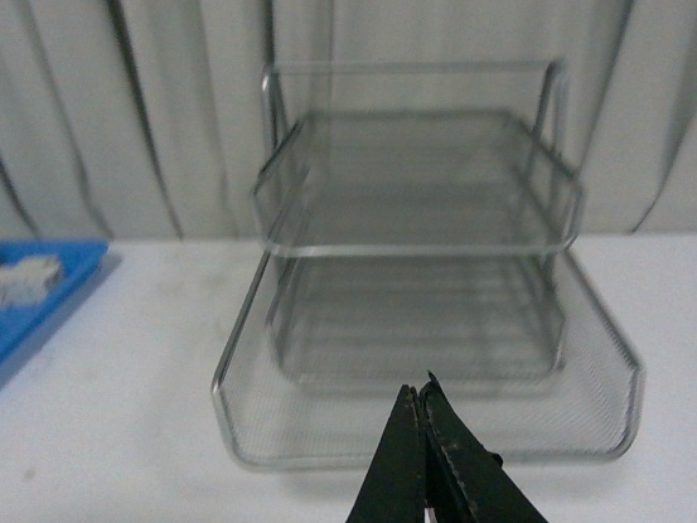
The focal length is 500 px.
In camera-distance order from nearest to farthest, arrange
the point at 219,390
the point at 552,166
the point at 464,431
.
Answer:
the point at 464,431, the point at 219,390, the point at 552,166

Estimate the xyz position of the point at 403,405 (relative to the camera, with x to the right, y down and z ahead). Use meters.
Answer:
(0.010, 0.026, 0.088)

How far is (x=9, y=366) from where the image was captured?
0.517 metres

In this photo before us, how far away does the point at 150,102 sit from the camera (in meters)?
0.631

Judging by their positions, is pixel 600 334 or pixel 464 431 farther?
pixel 600 334

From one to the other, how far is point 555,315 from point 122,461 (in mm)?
378

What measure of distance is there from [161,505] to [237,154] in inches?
17.16

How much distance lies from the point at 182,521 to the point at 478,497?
36.2 centimetres

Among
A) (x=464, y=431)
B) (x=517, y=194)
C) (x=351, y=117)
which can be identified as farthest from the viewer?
(x=351, y=117)

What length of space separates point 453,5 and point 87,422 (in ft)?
1.878

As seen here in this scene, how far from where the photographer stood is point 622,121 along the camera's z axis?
618 mm

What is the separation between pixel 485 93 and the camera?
61.6 centimetres

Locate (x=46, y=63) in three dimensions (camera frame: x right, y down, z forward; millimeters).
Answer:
(-365, -239, 617)

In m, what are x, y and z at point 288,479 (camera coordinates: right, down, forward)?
(-0.047, 0.170, 0.384)

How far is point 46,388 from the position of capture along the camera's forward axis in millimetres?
486

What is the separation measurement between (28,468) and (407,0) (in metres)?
0.591

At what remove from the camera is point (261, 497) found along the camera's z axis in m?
0.373

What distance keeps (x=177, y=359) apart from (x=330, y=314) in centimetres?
16.9

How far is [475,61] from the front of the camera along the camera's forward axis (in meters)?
0.566

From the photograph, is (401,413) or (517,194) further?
(517,194)

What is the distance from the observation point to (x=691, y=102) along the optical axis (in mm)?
606

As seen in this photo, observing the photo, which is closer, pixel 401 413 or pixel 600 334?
pixel 401 413

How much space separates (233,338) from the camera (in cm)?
33.5
